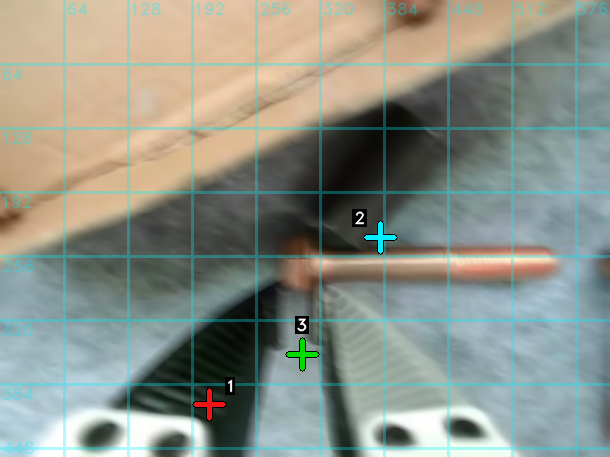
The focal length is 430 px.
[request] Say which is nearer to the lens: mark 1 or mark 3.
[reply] mark 1
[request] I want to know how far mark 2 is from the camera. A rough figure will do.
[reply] ~12 centimeters
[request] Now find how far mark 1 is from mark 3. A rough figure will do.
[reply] ~5 centimeters
